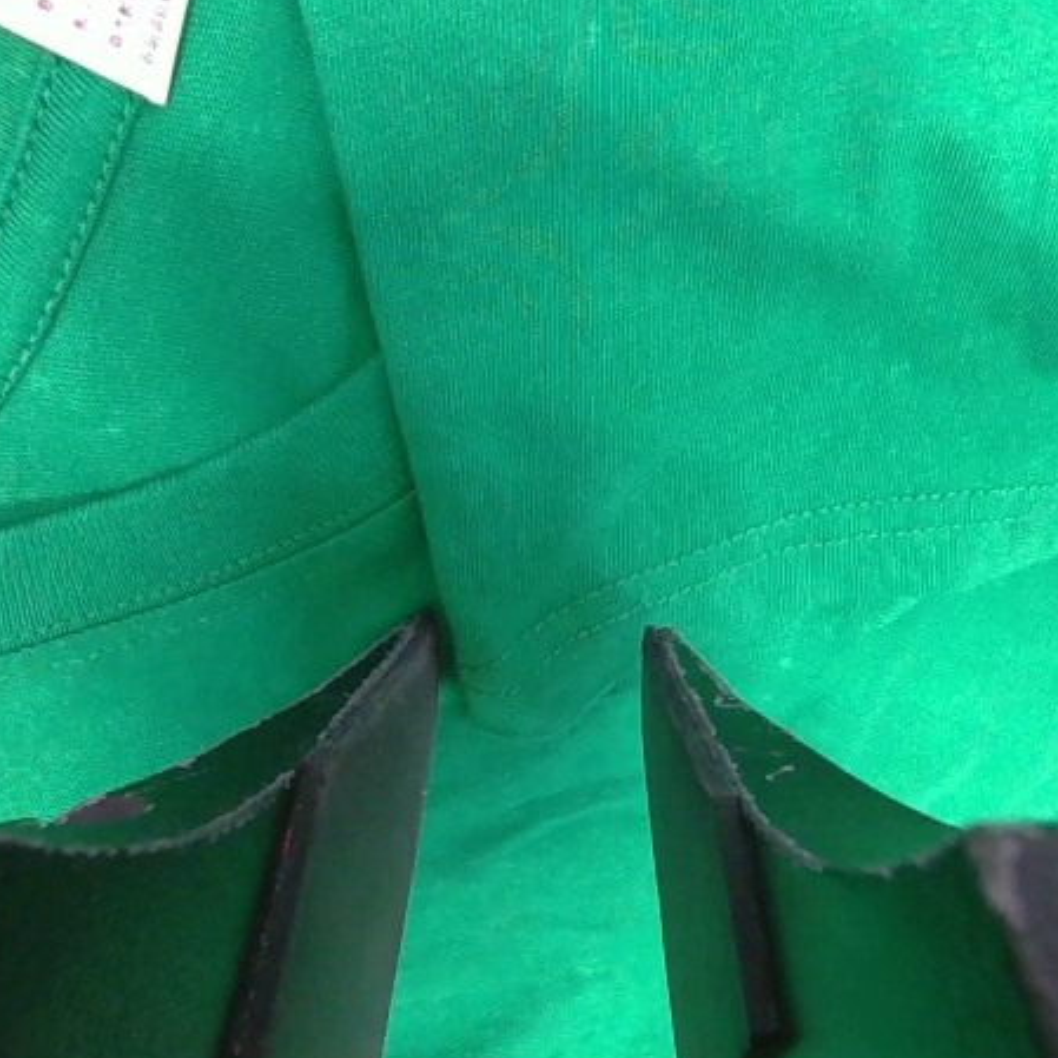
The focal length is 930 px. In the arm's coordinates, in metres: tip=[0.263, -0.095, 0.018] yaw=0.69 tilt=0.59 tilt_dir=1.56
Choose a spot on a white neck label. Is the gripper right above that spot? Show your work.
White neck label: at (83, 22)
Going straight down, the gripper lands at: (528, 630)
Offset right in the picture ≈ -0.049 m
Offset up in the picture ≈ 0.087 m
Picture right, in the arm's axes = (cos(yaw), sin(yaw)) = (cos(0.69), sin(0.69)) = (0.771, 0.637)
Picture up, in the arm's axes = (-sin(yaw), cos(yaw)) = (-0.637, 0.771)
Move = offset right × picture right + offset up × picture up = -0.049 × (0.771, 0.637) + 0.087 × (-0.637, 0.771) = (-0.093, 0.036) m
Target = tip + move = (0.263, -0.095) + (-0.093, 0.036) = (0.170, -0.059) m
Length of the move = √((-0.093)² + 0.036²) = 0.100 m
Lined up (within 0.02 m)? 0.100 ≥ 0.02, so no
